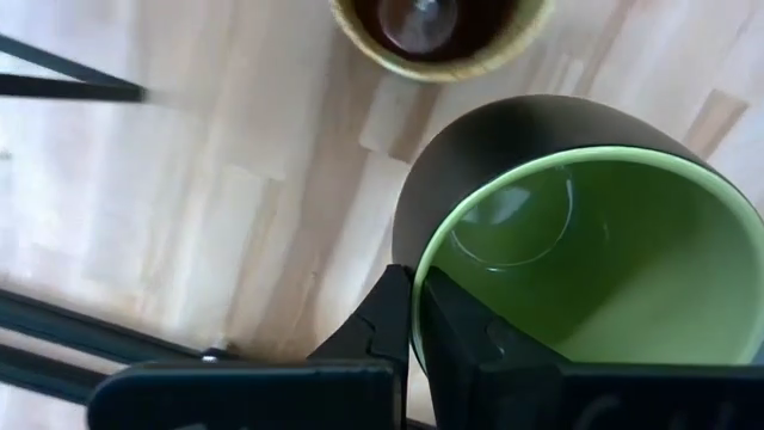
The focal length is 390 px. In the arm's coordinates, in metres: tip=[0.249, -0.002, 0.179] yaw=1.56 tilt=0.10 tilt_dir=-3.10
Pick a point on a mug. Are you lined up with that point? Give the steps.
Mug: at (577, 220)
Going straight down, the gripper lands at: (399, 179)
Gap right in the picture ≈ 0.070 m
Gap up in the picture ≈ 0.006 m (as if seen from straight overhead; perspective puts the point's pixel below the landing spot)
Picture right, in the arm's axes = (cos(yaw), sin(yaw)) = (cos(1.56), sin(1.56)) = (0.011, 1.000)
Picture up, in the arm's axes = (-sin(yaw), cos(yaw)) = (-1.000, 0.011)
Move = gap right × picture right + gap up × picture up = 0.070 × (0.011, 1.000) + 0.006 × (-1.000, 0.011) = (-0.005, 0.070) m
Target = tip + move = (0.249, -0.002) + (-0.005, 0.070) = (0.244, 0.068) m
Distance to move = √((-0.005)² + 0.070²) = 0.070 m
Lined up (within 0.02 m)? 0.070 ≥ 0.02, so no
